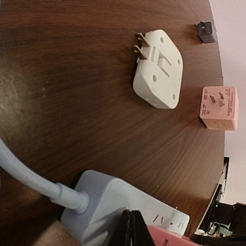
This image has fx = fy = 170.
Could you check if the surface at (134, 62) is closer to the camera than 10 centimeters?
No.
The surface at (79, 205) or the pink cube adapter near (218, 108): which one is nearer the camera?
The surface at (79, 205).
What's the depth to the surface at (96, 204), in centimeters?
7.8 centimeters.
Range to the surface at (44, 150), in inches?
3.4 inches.
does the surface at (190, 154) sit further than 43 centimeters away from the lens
No.
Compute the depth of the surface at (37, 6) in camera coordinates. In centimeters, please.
7.4 centimeters.
